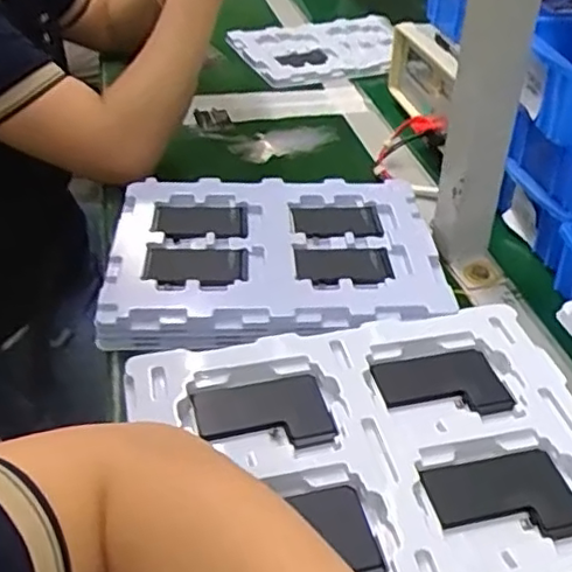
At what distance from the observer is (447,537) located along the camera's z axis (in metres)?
0.36

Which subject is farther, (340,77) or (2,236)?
(340,77)

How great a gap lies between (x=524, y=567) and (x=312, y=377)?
176 mm

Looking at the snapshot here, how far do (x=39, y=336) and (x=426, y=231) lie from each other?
21.09 inches

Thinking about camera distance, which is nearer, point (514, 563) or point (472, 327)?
point (514, 563)

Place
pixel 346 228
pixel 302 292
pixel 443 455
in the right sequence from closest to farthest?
pixel 443 455 → pixel 302 292 → pixel 346 228

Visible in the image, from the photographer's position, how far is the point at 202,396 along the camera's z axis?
44.0cm

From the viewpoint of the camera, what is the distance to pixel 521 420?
0.42m

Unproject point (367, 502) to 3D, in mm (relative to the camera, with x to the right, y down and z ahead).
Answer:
(45, 120, 375)

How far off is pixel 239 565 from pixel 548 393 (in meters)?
0.26

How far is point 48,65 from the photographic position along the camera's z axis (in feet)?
2.17

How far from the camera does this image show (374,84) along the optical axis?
996 millimetres

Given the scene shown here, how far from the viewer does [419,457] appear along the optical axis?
15.53 inches

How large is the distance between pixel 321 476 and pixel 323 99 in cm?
65.0

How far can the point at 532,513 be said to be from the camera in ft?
1.21

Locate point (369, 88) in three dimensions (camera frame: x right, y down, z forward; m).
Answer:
(0.120, -0.282, 0.999)

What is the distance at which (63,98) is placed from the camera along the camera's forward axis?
0.67 m

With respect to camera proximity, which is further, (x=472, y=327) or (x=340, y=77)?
(x=340, y=77)

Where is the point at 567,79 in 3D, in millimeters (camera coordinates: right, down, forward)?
(212, -155, 519)

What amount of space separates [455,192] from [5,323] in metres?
0.61

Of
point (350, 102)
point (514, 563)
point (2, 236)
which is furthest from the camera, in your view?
point (350, 102)

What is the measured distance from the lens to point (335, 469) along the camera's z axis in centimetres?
38.6

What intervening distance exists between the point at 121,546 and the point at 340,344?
219 mm
